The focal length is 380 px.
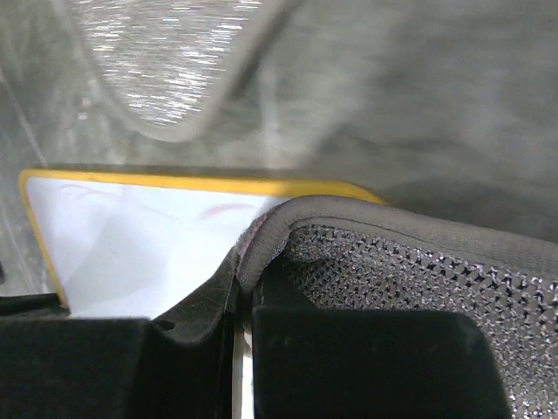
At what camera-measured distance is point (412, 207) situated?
117mm

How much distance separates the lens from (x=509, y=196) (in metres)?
0.10

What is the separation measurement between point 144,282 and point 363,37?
180mm

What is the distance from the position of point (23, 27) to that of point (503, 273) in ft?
0.82

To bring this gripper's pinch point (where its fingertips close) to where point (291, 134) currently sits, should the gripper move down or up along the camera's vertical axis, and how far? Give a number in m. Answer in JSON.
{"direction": "up", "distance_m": 0.044}

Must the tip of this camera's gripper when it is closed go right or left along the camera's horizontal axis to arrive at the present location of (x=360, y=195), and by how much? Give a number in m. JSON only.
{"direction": "right", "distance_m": 0.036}

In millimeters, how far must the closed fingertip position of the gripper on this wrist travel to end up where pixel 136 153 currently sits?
84

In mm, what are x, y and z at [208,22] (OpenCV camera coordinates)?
(-22, -57, 115)

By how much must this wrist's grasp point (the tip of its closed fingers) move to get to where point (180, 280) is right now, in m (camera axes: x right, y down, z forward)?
(-0.043, 0.020, 0.051)

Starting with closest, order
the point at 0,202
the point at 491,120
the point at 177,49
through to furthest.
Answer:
1. the point at 491,120
2. the point at 177,49
3. the point at 0,202

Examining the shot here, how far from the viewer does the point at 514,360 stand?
0.369 feet

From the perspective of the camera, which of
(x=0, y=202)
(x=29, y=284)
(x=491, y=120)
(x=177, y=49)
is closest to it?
(x=491, y=120)

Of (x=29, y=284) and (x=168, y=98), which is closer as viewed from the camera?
(x=168, y=98)

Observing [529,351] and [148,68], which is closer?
[529,351]

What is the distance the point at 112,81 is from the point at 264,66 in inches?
2.40

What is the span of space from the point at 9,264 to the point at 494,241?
41.7 centimetres

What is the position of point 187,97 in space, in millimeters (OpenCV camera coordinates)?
(-33, -40, 133)

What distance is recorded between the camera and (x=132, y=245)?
0.708 feet

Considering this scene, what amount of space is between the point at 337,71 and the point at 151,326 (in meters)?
0.10

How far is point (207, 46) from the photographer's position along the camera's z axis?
4.74 inches

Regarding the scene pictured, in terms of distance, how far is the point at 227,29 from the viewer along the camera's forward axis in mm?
116

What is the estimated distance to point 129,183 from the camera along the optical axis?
196mm

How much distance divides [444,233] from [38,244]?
30.8 centimetres

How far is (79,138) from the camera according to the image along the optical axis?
0.684 feet

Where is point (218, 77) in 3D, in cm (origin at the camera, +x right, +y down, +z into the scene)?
(-2.1, -4.5, 12.7)

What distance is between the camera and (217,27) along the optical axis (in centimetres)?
11.5

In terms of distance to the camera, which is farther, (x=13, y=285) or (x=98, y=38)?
(x=13, y=285)
